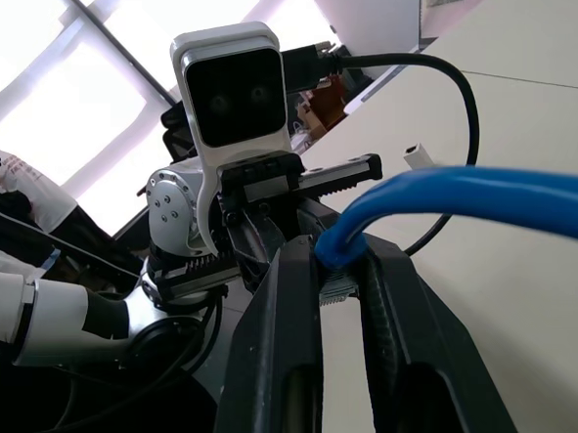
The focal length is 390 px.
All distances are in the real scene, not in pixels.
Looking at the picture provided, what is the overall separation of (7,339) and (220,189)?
217mm

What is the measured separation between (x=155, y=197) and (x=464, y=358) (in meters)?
0.237

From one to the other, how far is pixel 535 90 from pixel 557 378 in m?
0.313

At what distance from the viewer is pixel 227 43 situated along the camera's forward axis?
0.152m

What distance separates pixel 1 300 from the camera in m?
0.268

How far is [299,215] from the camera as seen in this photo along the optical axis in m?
0.160

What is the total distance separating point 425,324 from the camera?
64mm

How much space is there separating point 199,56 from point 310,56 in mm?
53

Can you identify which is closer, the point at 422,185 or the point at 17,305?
the point at 422,185

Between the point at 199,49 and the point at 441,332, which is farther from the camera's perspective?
the point at 199,49

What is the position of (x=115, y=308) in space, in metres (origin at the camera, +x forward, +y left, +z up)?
(0.333, 0.148, -0.079)

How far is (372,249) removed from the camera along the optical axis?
0.080 meters

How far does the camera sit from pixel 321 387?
6.0cm

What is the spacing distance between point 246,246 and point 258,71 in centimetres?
7.2

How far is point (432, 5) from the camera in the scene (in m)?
1.111

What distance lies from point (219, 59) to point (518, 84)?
1.336 feet

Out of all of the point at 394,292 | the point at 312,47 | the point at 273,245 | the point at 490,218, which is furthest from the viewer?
the point at 312,47

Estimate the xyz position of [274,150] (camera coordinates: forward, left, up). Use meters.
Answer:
(0.181, 0.007, 0.031)

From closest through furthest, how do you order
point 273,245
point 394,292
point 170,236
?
point 394,292
point 273,245
point 170,236

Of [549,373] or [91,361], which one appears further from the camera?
[91,361]

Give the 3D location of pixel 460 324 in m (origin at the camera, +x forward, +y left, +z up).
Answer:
(0.066, -0.029, -0.019)

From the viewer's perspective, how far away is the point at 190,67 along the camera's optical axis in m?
0.147

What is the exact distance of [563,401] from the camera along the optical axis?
0.657 ft
